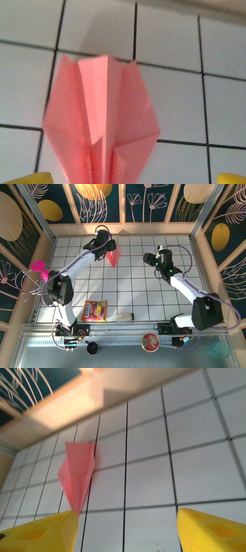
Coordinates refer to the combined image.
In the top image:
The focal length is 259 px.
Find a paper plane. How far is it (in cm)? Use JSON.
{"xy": [101, 136], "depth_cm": 26.2}
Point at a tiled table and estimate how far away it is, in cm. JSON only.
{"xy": [235, 115], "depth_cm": 35.0}
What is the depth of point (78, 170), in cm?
25.9
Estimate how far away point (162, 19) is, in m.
0.38
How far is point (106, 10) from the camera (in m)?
0.36
